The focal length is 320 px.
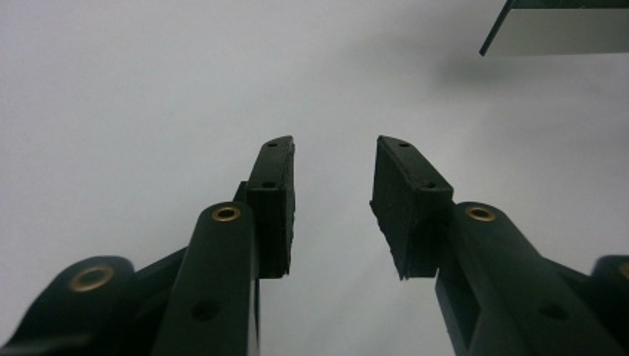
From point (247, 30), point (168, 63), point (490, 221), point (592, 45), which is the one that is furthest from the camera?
point (247, 30)

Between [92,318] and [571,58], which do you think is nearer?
[92,318]

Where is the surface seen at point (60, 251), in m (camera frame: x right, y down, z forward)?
(-0.133, 0.038, 0.167)

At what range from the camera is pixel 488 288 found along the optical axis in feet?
0.187

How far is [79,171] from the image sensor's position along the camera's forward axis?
19.0 cm

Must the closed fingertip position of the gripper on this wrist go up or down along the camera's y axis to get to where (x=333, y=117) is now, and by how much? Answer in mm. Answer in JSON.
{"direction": "up", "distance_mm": 38}

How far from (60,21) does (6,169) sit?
13.6 cm

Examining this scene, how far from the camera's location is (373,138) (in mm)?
222

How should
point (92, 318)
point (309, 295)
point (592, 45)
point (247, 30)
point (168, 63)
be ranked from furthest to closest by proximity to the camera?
point (247, 30) > point (168, 63) > point (592, 45) > point (309, 295) > point (92, 318)

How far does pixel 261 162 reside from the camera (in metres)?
0.097

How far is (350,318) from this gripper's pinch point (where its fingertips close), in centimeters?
9.5

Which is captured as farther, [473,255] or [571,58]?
[571,58]

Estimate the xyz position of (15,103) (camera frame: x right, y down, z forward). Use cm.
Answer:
(-19.6, -4.9, 20.9)

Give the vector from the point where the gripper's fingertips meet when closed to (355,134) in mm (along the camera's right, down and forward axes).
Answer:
(23, -26, 114)

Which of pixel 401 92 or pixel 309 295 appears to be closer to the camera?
pixel 309 295

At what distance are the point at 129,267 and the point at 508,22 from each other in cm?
20.7

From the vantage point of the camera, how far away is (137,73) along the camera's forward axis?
0.231 m

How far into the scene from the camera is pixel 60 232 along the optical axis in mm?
171

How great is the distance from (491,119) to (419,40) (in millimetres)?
94

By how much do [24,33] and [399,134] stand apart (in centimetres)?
28.8

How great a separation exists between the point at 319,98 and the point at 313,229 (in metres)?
0.101

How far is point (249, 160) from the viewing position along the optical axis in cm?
20.4

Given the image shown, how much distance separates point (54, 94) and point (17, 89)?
0.078 feet

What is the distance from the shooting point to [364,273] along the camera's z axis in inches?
6.92

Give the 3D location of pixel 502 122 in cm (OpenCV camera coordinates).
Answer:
(14.0, -4.2, 24.0)

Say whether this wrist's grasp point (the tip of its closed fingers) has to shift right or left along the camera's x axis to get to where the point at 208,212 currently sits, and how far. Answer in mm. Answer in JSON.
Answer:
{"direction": "left", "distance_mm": 31}

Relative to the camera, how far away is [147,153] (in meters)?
0.200
